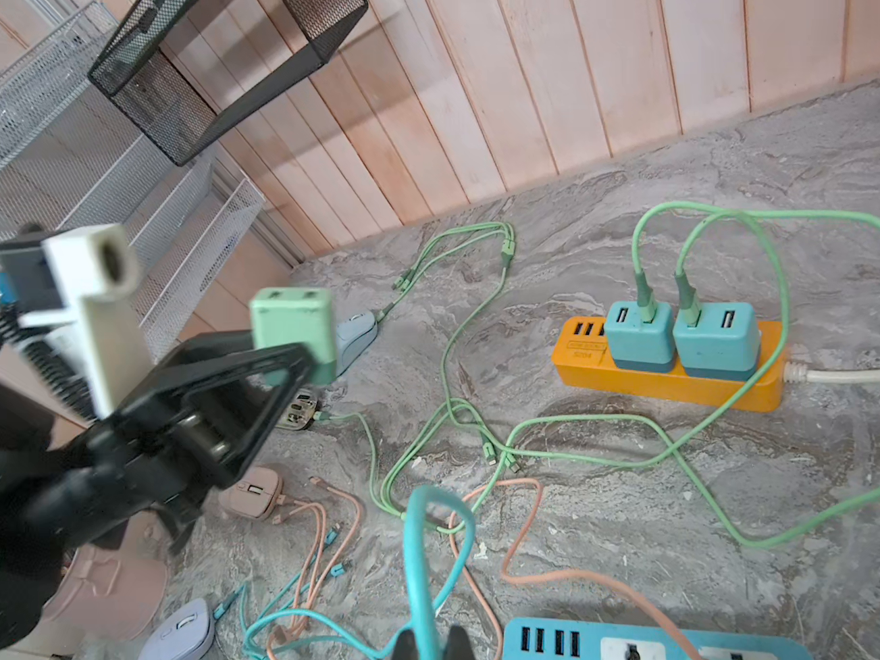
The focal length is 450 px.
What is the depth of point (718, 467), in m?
0.306
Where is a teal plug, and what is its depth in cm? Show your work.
Pixel: (719, 344)
Opposite edges: (716, 303), (716, 378)
Size in the image = 378 − 303 = 75 px
Real size ≈ 4.9 cm
Depth = focal length × real size / size in the image = 450 × 4.9 / 75 = 29.4 cm
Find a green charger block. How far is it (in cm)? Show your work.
Pixel: (292, 313)
Opposite edges: (253, 339), (334, 333)
Size in the image = √((334 − 253)² + (339 − 333)²) = 81 px
Real size ≈ 4.1 cm
Depth = focal length × real size / size in the image = 450 × 4.1 / 81 = 22.8 cm
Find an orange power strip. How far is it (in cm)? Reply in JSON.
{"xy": [584, 361], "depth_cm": 37.2}
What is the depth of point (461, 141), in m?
0.622
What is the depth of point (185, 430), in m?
0.228
